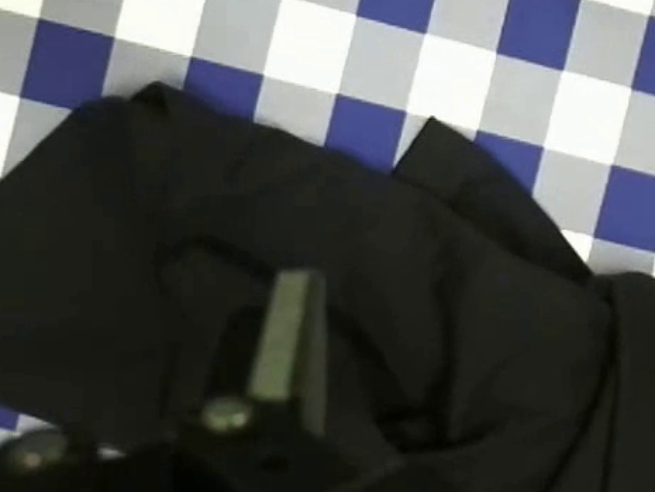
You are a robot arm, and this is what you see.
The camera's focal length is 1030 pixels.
### Depth of the cloth at pixel (351,236) from the viewer?
(A) 0.34 m
(B) 0.57 m
(C) 0.20 m
B

### Give an estimate of the distance between the cloth at pixel (351,236) and the spot at pixel (130,95).
(A) 0.27 m
(B) 0.14 m
(C) 0.08 m
(D) 0.52 m
B

### Compare the depth of the spot at pixel (37,450) and the spot at pixel (559,450). Which is farther?
(A) the spot at pixel (559,450)
(B) the spot at pixel (37,450)
A

### What is the depth value of the spot at pixel (499,148)?
(A) 0.83 m
(B) 1.16 m
(C) 0.59 m
(D) 0.42 m
C

### Please report the distance between the lens and the spot at pixel (128,164).
(A) 3.90 m
(B) 2.05 m
(C) 0.56 m
(D) 1.08 m
C

### What's the camera's distance to the spot at pixel (130,95)?
(A) 0.57 m
(B) 0.29 m
A

### Is the camera more than 0.4 m away from the spot at pixel (607,463)?
(A) No
(B) Yes
B

